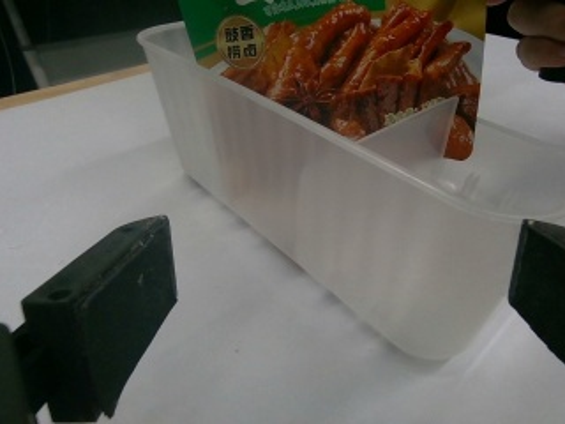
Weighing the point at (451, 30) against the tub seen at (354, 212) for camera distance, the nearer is the tub seen at (354, 212).
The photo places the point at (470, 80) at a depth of 21.5 centimeters.
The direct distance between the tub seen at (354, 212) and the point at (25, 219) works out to 22.2 centimeters.
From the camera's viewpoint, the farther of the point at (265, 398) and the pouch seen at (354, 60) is the pouch seen at (354, 60).
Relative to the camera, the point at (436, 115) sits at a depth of 22.3 centimeters.
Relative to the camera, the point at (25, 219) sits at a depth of 25.7 centimeters.
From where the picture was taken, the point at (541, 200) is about 21.3 centimeters away.
